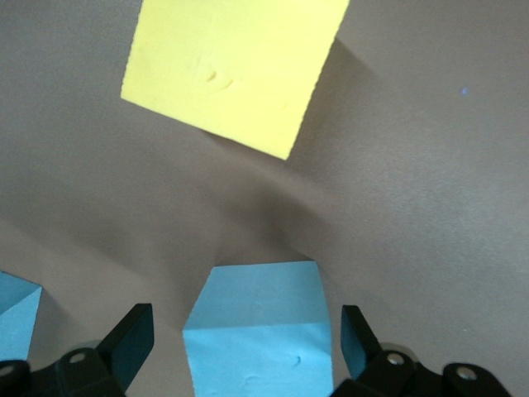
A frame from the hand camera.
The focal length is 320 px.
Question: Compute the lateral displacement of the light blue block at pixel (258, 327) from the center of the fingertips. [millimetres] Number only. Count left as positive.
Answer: -7

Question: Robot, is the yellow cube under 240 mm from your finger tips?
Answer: Yes

